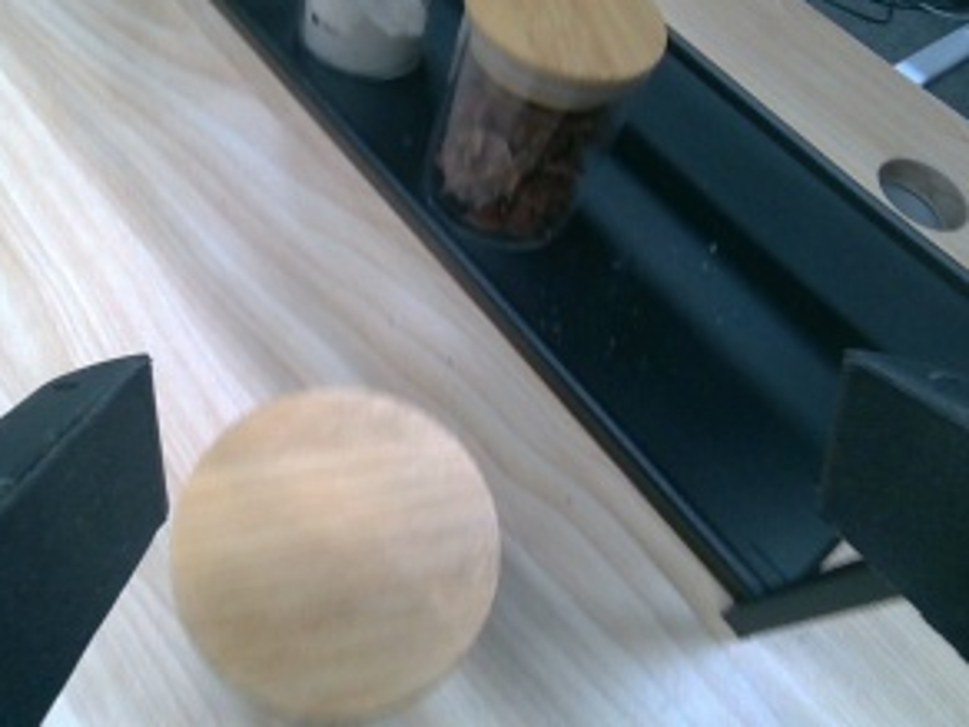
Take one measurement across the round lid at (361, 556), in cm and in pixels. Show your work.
True span ≈ 6.6 cm
Edges: (170, 556), (499, 556)
Span in the image = 499 - 170 = 329 px
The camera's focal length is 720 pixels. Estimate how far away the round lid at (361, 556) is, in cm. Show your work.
Depth = focal length · true span / span in the image = 720 · 6.6 / 329 = 14.4 cm
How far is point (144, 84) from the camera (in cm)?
31.5
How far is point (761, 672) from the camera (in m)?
0.233
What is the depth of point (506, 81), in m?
0.224
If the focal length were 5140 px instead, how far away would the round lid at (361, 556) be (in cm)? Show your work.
Depth = focal length · true span / span in the image = 5140 · 6.6 / 329 = 103.1 cm
